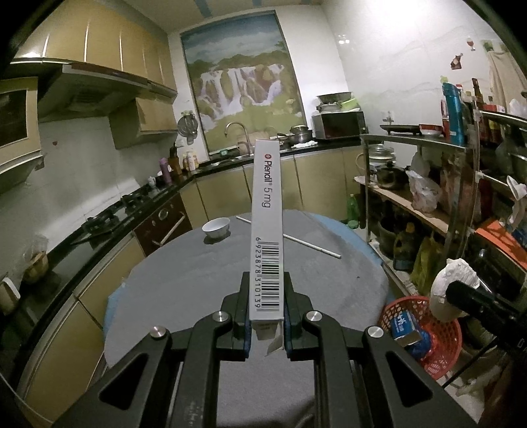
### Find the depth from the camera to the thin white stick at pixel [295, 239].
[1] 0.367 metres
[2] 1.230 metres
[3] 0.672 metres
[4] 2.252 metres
3

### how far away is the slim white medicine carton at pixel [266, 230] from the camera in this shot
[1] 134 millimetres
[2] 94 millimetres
2

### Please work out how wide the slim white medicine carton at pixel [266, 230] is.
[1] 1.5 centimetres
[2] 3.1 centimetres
1

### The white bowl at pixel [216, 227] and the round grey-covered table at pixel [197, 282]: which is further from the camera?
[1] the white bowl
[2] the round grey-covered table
1

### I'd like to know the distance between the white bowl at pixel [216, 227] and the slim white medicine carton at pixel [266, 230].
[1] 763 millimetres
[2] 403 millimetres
1

